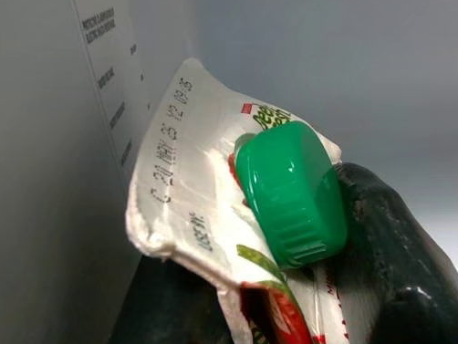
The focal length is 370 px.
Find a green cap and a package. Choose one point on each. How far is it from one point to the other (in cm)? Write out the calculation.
Green cap: at (287, 179), depth ≈ 6.9 cm
Package: at (188, 214), depth ≈ 6.0 cm
Difference across the image ≈ 1.8 cm
Depth difference = 6.9 - 6.0 = 0.9 cm
Total distance = sqrt(difference across the image^2 + depth difference^2) = sqrt(1.8^2 + 0.9^2) = 2.0 cm
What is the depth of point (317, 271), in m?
0.08
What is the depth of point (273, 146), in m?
0.07
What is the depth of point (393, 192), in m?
0.07
